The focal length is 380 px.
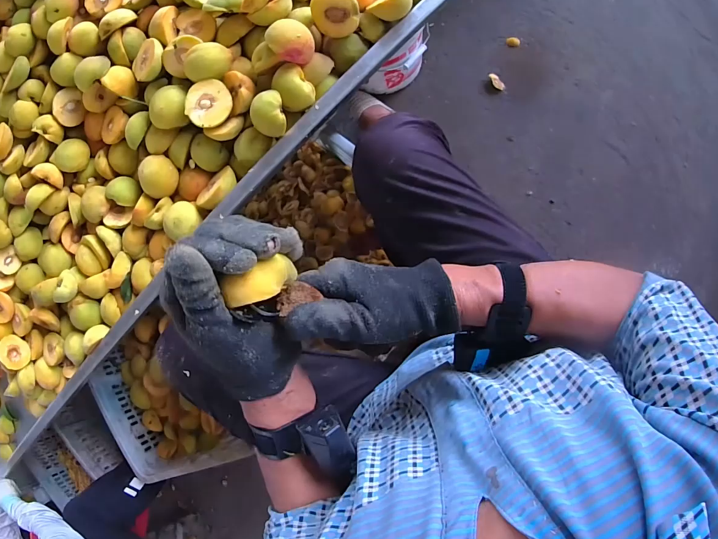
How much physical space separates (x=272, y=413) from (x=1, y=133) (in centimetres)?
58.2

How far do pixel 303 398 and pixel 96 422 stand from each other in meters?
0.867

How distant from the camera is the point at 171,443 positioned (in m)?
0.711

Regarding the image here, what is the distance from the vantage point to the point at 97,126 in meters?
0.443

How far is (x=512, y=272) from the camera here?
0.957 ft

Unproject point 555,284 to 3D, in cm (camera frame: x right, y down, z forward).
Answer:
(16.0, 1.4, 27.2)

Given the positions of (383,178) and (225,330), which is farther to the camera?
(383,178)

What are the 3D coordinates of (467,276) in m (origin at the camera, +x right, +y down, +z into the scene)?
(0.087, 0.006, 0.292)

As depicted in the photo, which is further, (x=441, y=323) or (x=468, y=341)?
(x=468, y=341)

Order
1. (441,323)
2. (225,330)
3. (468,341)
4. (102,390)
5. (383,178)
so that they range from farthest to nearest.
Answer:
(102,390)
(383,178)
(468,341)
(441,323)
(225,330)

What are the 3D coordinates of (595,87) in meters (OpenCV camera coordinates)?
(0.678, -0.452, 0.782)

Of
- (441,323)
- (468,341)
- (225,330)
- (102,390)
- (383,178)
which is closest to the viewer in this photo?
(225,330)

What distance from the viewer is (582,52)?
2.522 ft

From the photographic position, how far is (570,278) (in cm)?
27.3

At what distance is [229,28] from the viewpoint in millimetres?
406

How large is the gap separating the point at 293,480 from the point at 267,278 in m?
0.196

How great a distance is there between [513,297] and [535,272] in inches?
1.22

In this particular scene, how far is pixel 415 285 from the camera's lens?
28.2 centimetres

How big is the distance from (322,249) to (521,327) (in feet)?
1.578

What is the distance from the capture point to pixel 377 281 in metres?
0.278

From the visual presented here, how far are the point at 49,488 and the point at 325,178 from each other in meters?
1.256

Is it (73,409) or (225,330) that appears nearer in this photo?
(225,330)

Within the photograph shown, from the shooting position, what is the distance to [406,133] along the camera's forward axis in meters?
0.417
